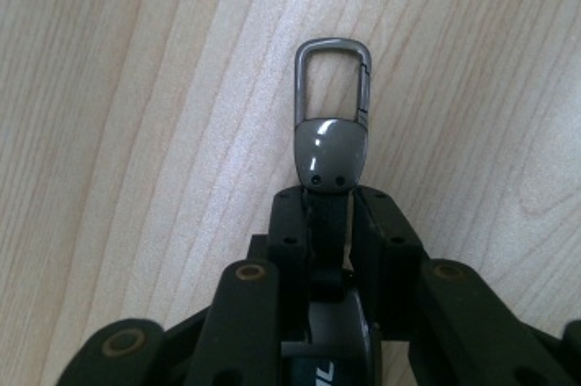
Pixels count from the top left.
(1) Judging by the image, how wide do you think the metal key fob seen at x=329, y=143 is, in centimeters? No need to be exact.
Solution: 2
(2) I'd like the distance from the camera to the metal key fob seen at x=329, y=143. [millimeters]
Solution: 84
